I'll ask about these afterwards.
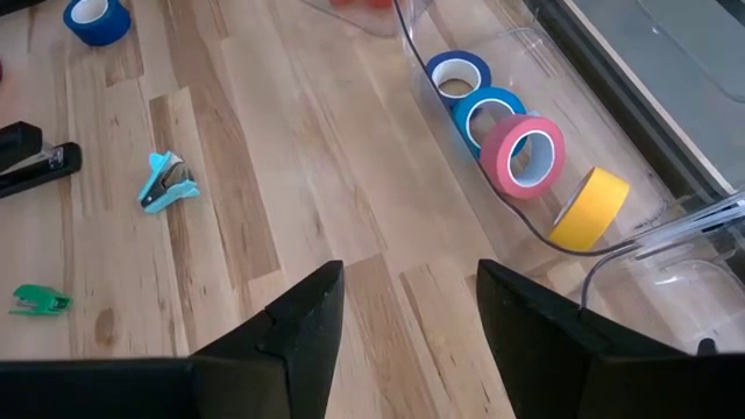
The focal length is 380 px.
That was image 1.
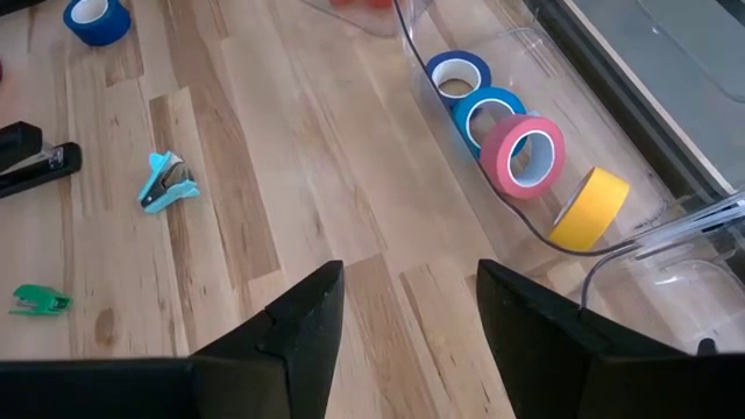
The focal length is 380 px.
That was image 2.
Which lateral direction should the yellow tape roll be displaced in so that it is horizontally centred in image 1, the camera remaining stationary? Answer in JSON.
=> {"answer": "left"}
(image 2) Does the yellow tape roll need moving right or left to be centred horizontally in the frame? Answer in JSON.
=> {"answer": "left"}
